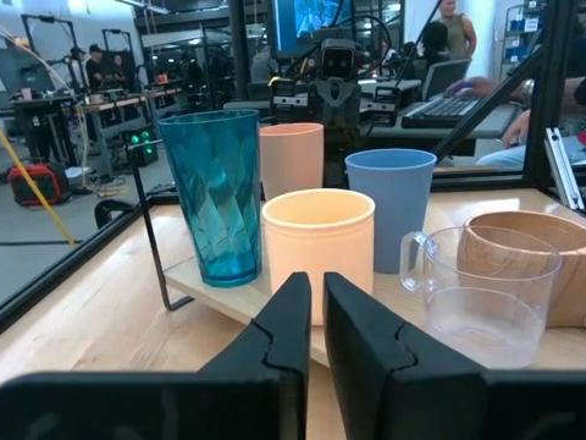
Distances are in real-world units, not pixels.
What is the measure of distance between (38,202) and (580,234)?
4357mm

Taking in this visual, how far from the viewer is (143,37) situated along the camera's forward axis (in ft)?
14.664

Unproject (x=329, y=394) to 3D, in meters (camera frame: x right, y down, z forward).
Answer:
(0.027, 0.132, 0.298)

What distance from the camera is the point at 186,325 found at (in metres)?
0.398

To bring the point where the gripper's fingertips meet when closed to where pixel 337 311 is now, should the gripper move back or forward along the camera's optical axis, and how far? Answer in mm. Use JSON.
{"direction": "back", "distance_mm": 24}

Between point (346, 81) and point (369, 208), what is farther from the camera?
point (346, 81)

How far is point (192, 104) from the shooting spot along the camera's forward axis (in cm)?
467.0

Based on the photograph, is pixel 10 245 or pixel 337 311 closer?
pixel 337 311

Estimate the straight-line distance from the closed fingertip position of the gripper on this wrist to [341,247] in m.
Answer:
0.166

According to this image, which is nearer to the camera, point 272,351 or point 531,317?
point 272,351

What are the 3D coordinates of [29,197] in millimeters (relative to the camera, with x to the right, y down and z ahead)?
(-2556, -220, 3732)

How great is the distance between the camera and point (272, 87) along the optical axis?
1.841 ft

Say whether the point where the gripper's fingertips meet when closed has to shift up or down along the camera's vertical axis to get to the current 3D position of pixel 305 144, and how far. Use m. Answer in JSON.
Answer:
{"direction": "up", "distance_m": 0.097}

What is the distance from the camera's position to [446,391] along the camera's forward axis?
0.144ft

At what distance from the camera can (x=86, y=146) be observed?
4120 millimetres

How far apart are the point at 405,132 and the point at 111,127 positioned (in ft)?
14.637

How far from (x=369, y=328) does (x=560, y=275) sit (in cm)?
25.7

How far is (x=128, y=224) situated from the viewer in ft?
2.217

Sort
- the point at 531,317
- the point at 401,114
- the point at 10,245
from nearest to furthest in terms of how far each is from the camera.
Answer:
1. the point at 531,317
2. the point at 401,114
3. the point at 10,245

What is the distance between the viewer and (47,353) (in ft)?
1.202

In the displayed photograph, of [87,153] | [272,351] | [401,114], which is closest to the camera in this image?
[272,351]

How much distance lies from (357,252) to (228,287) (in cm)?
14.7

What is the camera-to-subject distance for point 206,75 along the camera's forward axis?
451.2 cm

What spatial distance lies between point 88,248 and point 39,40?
4478mm

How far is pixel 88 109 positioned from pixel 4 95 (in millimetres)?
747

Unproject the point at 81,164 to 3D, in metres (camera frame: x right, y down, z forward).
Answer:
(-2.370, -0.622, 4.331)

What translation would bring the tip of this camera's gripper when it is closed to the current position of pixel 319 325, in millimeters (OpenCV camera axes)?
(13, 60, 189)
